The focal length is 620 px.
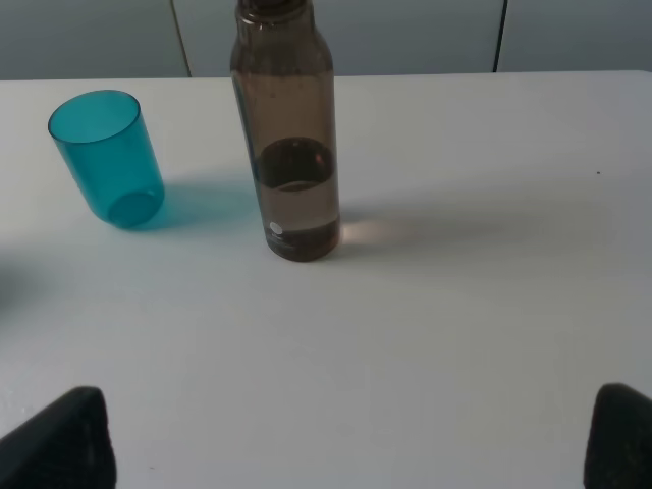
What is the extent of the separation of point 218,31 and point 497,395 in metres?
0.565

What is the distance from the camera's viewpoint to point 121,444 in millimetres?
387

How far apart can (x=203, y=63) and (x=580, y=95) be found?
457 mm

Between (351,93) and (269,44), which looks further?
(351,93)

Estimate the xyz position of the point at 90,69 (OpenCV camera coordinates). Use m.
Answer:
(-0.308, -0.228, 0.811)

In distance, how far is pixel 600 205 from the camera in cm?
50.2

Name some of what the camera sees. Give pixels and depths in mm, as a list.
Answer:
- bottle [286, 138]: 380 mm

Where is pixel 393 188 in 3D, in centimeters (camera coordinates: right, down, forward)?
(5.5, -4.8, 52.3)

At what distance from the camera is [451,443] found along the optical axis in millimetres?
378

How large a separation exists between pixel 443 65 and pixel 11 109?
1.617ft

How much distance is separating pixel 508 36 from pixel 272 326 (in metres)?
0.488

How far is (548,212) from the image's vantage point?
19.63 inches

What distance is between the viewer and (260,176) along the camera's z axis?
0.414m

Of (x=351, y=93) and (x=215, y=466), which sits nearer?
(x=215, y=466)

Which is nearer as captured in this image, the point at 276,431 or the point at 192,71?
the point at 276,431

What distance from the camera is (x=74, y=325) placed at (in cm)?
44.7

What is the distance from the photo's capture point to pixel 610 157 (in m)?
0.538

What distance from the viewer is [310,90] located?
360 millimetres
